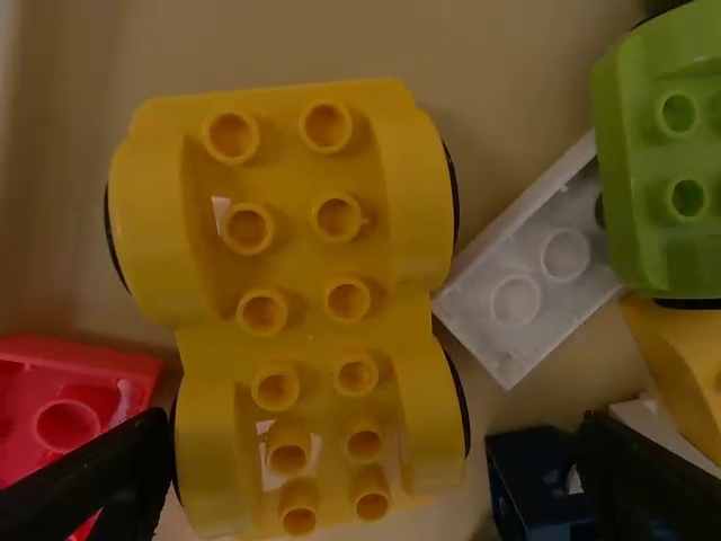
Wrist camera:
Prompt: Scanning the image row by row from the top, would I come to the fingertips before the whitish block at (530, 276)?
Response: no

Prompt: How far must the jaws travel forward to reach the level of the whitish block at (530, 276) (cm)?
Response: 2.0 cm

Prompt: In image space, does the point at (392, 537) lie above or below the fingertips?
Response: below

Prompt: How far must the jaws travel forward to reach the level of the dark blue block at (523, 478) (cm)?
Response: 0.7 cm

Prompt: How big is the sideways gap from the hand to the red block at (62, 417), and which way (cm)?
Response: left 6.4 cm

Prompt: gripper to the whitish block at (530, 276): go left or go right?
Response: right

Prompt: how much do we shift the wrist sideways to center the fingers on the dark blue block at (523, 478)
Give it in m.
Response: right 0.039 m

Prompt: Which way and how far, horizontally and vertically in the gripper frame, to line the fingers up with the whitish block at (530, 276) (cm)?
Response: right 3.6 cm; up 2.8 cm

